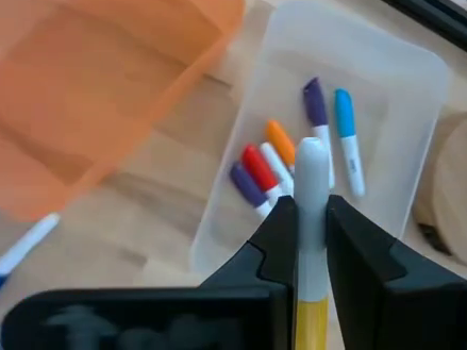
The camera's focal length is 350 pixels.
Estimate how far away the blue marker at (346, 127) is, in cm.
28.5
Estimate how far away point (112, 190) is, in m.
0.26
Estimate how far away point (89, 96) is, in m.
0.26
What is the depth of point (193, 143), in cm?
26.8
